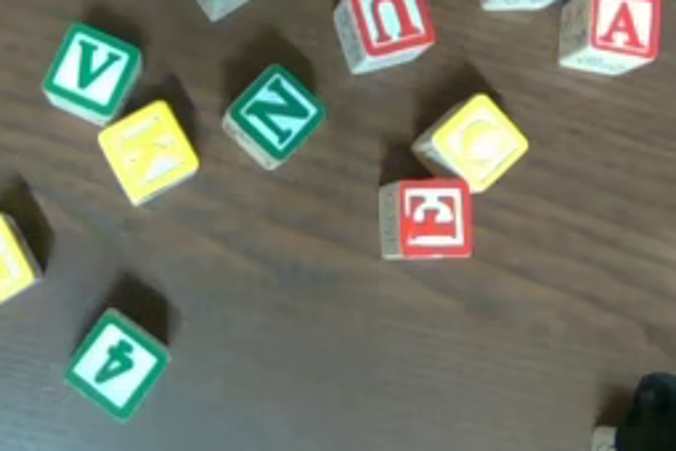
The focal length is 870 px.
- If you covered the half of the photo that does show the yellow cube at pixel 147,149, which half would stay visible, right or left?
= right
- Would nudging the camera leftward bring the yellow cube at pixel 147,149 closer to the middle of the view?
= yes
